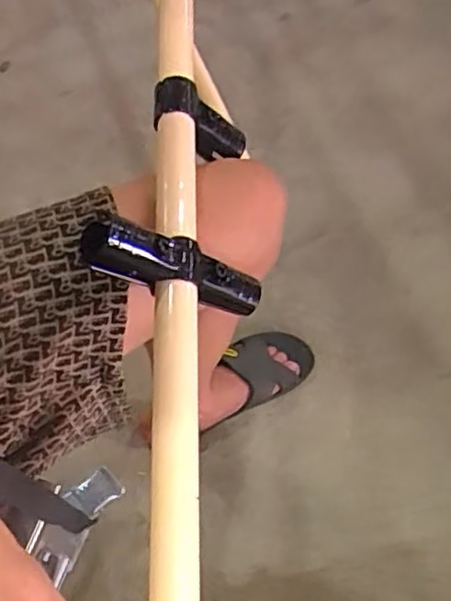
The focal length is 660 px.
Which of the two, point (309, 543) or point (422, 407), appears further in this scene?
point (422, 407)

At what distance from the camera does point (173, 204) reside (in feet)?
1.645

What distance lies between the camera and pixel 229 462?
90.0 centimetres

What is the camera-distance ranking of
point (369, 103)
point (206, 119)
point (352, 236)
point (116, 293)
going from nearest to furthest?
point (116, 293) < point (206, 119) < point (352, 236) < point (369, 103)

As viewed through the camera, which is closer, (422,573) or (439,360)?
(422,573)

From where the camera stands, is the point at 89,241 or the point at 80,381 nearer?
the point at 89,241

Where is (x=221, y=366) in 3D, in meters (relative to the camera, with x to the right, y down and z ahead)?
(-0.009, 0.090, 0.892)

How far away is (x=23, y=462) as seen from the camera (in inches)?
19.12

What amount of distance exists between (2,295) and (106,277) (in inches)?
2.77

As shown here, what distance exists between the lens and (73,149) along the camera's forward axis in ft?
3.573

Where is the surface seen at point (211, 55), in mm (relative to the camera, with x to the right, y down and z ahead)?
(-30, -431, 1180)

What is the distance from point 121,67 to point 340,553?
89.3 cm

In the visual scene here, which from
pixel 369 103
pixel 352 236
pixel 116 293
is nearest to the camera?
pixel 116 293

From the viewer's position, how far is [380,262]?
1.100 meters

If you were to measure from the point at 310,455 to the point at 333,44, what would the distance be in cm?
75.1

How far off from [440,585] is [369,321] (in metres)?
0.382

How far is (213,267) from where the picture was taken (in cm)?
44.1

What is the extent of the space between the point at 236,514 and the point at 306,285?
372mm

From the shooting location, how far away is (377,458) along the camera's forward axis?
930 mm

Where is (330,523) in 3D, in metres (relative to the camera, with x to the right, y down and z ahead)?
(0.134, 0.295, 0.875)

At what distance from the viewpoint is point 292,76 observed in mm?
1201

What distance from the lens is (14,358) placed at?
436 millimetres

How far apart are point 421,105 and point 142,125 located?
0.526 metres
